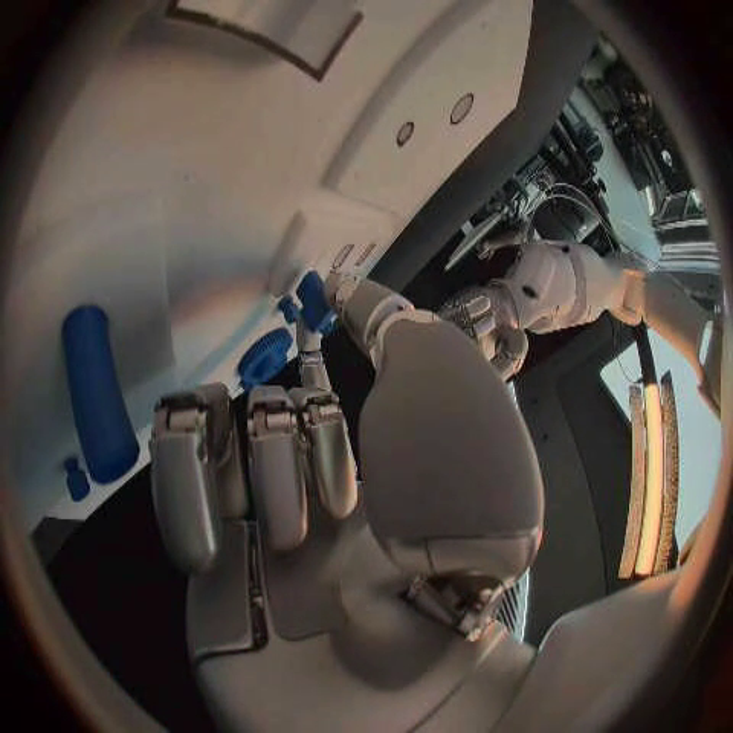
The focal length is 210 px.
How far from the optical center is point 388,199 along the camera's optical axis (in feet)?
0.437

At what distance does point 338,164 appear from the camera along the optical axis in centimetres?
7.9

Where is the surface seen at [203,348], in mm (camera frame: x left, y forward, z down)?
(98, 107, -9)

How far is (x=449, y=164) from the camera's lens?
0.143 meters

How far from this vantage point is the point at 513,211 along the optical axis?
1.024 metres

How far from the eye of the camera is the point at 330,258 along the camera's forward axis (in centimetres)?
14.3

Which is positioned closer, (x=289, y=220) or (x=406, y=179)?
(x=289, y=220)

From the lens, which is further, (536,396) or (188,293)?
(536,396)

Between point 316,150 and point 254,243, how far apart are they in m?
0.044

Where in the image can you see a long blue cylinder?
(98, 390)

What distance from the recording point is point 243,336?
143 mm

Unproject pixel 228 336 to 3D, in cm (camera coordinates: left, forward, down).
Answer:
(9.1, 12.4, -1.6)

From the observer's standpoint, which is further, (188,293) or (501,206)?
(501,206)

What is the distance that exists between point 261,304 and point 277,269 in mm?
31

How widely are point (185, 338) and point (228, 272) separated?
1.47 inches

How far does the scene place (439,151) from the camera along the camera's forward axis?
116 mm

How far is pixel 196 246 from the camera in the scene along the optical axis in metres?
0.057

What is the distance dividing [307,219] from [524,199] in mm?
1450
